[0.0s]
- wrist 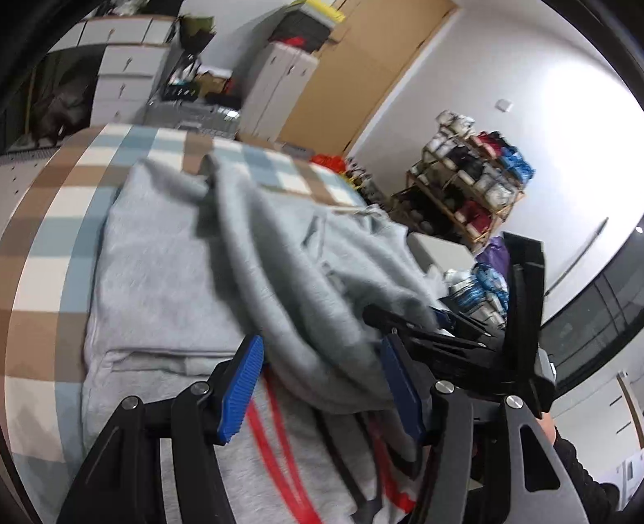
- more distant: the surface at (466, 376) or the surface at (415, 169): the surface at (415, 169)
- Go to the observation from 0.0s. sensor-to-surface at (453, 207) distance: 1.28m
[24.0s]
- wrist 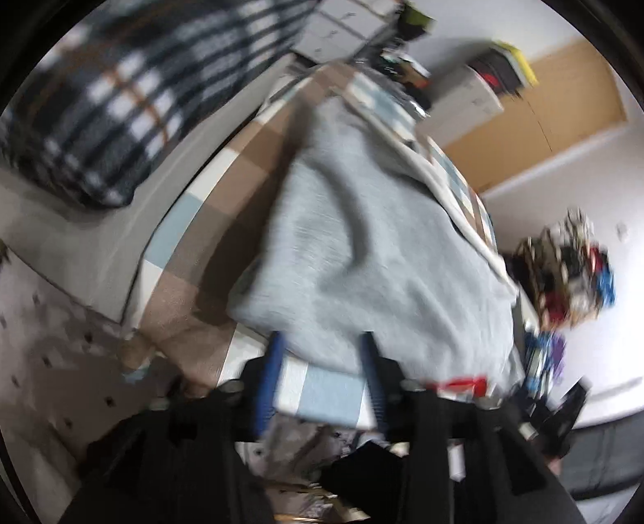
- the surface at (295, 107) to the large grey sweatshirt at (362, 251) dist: 0.22m
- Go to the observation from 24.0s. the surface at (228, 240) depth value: 0.18m
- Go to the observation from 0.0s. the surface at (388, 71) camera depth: 1.60m
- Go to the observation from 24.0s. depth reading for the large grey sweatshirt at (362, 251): 0.18m
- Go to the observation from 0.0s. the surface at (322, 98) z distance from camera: 1.68m
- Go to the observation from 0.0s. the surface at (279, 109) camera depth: 1.21m
